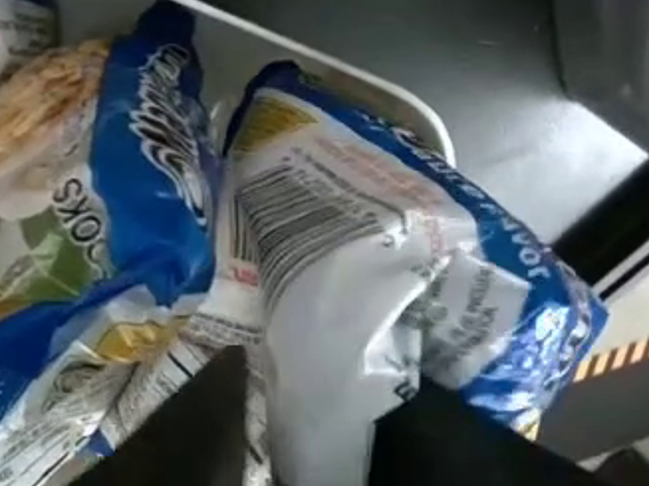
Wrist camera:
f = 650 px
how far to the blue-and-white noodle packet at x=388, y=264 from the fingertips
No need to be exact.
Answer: 4 cm.
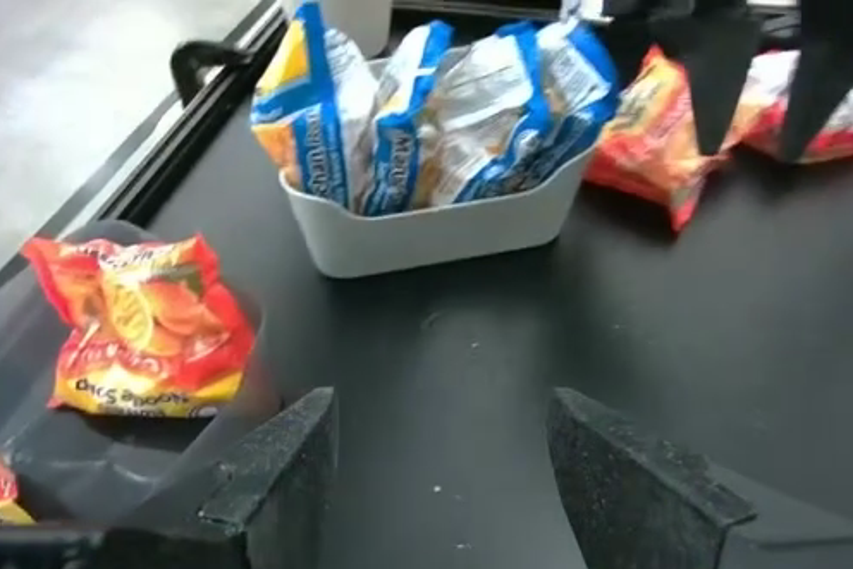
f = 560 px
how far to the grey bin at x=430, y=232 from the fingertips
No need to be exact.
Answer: 25 cm.
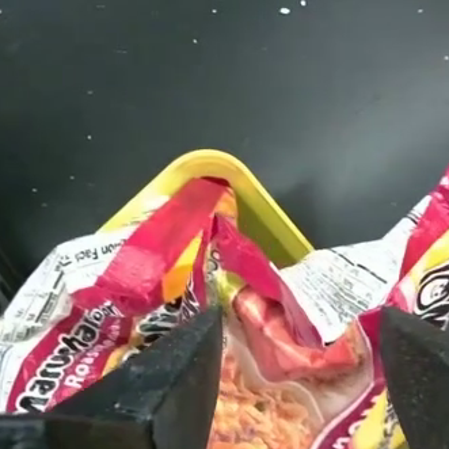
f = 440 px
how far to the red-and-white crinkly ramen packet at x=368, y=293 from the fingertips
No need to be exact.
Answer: 2 cm.
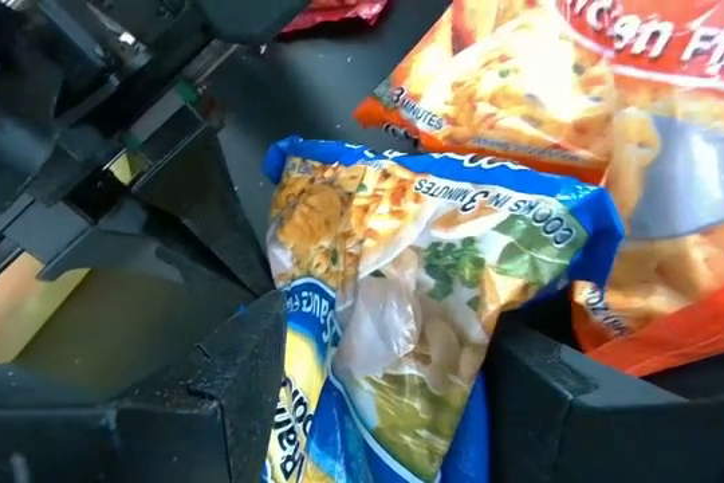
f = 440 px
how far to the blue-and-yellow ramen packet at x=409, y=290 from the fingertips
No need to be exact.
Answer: 2 cm.
